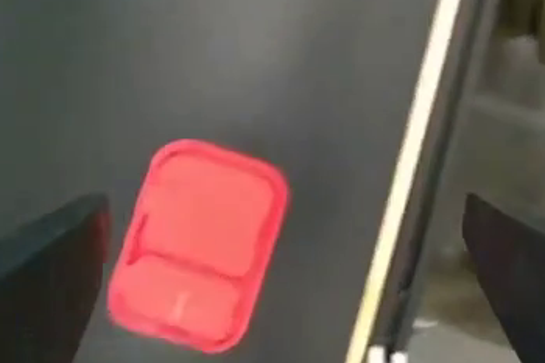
fingers to the raised rail located at [425, 136] forward along the gripper's pointing direction (centimetres) = 14.6
sideways move to the raised rail located at [425, 136] (centimetres; count right as positive) = +8.3
